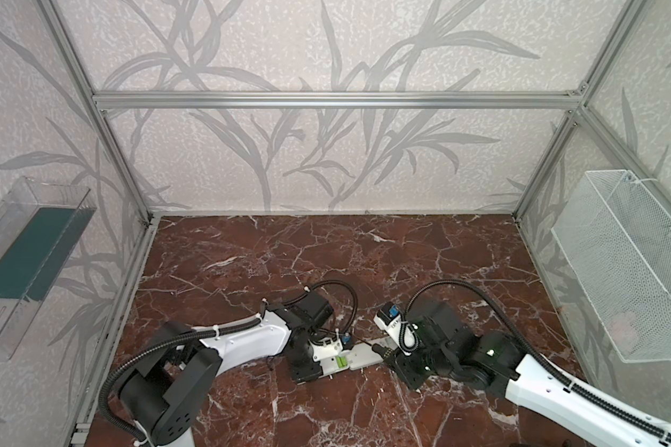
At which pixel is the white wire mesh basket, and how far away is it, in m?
(650, 290), 0.651 m
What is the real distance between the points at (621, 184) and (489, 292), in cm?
38.9
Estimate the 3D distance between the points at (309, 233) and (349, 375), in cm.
45.9
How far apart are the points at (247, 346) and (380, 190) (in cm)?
79.8
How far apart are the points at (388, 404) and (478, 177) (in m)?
0.73
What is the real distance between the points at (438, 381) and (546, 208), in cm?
64.7
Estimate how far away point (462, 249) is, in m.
1.17
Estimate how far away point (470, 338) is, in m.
0.60
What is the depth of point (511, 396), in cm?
53.0
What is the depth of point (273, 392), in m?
0.89
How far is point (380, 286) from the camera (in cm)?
107.6
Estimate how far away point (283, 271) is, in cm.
111.0
